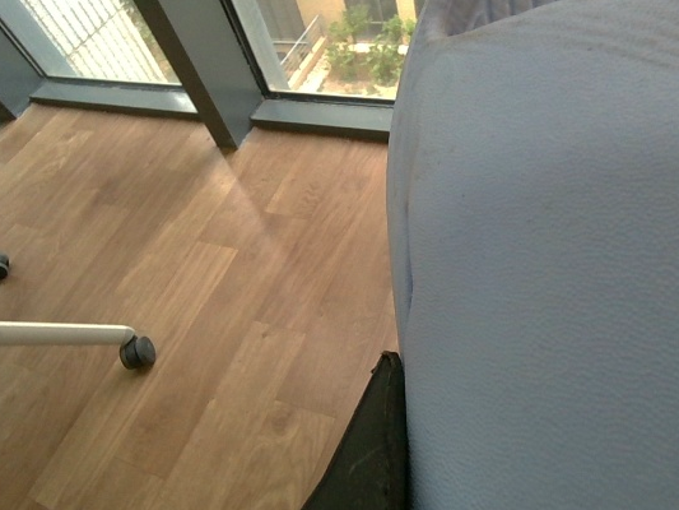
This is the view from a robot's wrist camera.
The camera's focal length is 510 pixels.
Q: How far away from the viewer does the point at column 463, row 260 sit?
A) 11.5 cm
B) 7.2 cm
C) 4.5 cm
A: B
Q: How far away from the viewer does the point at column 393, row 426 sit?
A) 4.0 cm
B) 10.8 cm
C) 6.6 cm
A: C
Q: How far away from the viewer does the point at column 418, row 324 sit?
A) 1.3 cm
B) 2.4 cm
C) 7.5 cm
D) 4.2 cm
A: C
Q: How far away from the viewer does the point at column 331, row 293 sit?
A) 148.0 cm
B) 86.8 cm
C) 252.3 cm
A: B
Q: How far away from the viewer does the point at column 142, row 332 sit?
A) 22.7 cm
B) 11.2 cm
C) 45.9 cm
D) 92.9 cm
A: D
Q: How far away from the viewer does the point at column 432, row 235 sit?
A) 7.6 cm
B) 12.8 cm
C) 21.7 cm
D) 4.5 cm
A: A
